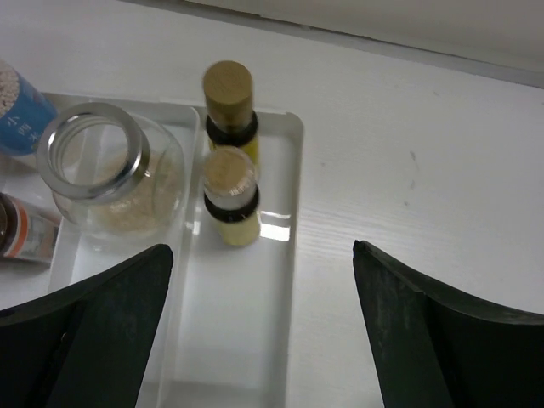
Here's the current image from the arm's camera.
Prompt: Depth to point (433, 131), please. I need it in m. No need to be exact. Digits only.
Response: 0.36

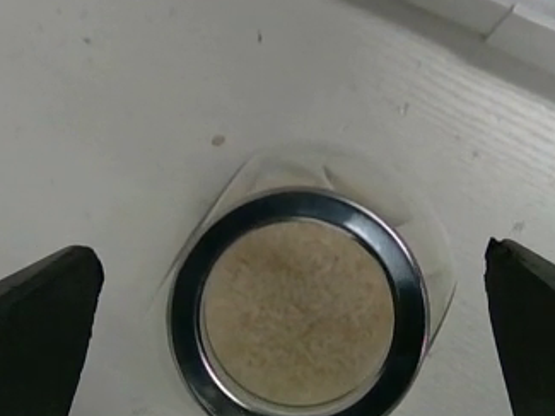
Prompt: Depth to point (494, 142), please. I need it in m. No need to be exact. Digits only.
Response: 0.28

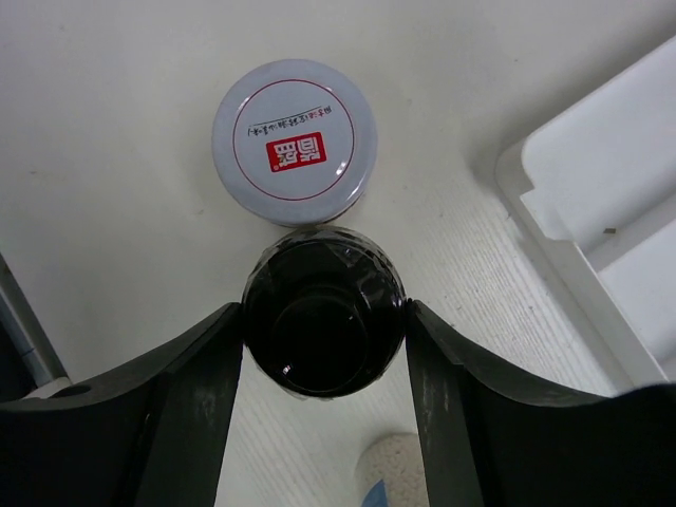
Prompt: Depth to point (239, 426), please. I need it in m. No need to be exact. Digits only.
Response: 0.24

